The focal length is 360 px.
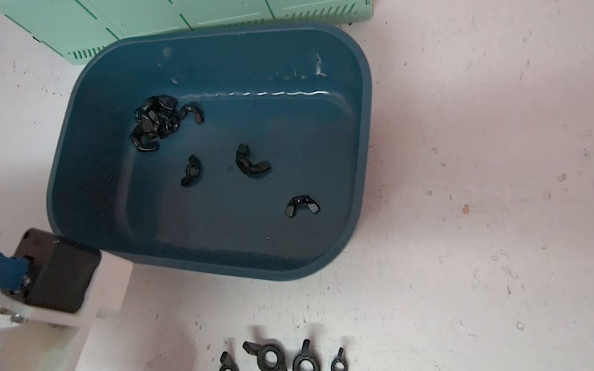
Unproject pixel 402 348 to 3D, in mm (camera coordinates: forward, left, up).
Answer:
(246, -74, -106)

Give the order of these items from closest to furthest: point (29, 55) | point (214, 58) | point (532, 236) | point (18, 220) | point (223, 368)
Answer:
point (532, 236), point (223, 368), point (214, 58), point (18, 220), point (29, 55)

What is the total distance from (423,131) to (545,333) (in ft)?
0.501

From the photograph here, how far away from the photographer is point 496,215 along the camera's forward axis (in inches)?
9.94

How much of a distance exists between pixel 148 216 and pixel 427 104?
0.838 feet

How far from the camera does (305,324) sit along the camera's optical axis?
0.268 m

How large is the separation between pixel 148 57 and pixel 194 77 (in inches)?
1.56

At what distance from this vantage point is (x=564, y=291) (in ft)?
0.753

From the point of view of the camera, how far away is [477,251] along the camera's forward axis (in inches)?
9.83

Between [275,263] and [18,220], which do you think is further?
[18,220]

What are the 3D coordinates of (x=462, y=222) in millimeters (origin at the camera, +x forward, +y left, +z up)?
(258, -119, -25)

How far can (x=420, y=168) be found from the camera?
0.276m

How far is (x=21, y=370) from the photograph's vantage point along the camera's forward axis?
18.3 centimetres

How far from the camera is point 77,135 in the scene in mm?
304

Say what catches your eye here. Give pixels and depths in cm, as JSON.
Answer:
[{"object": "storage box", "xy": [247, 61], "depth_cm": 30.2}]

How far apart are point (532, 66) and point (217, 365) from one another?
32.2cm

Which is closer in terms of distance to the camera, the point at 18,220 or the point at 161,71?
the point at 161,71

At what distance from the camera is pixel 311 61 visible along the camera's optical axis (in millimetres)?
287
